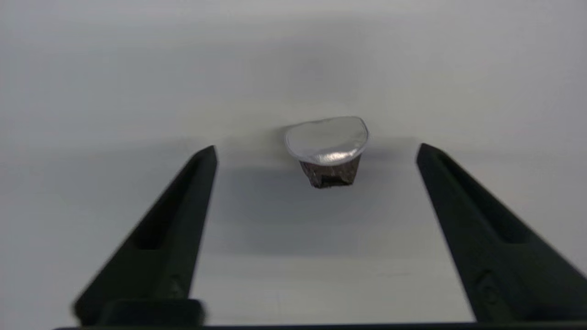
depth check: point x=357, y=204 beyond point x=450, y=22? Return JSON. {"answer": true}
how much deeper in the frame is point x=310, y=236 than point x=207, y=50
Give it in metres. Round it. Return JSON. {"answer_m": 0.03}
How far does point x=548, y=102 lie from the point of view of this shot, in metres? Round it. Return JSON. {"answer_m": 0.14}
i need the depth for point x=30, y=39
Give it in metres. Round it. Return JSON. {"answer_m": 0.14}
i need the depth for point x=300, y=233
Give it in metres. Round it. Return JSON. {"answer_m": 0.17}
